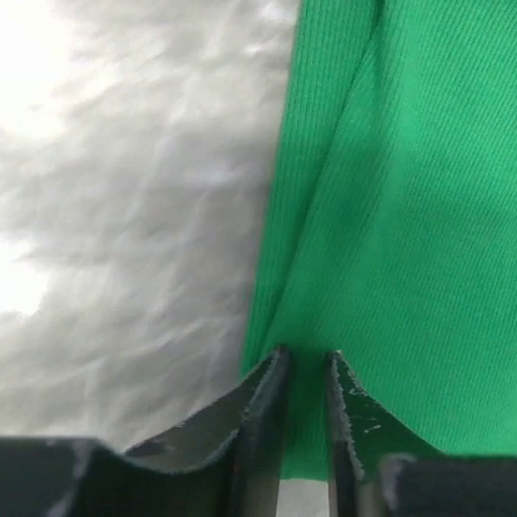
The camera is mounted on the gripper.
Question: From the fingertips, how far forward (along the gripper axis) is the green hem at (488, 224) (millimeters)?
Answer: 48 mm.

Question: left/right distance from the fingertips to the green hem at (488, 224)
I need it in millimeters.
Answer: 62 mm right.

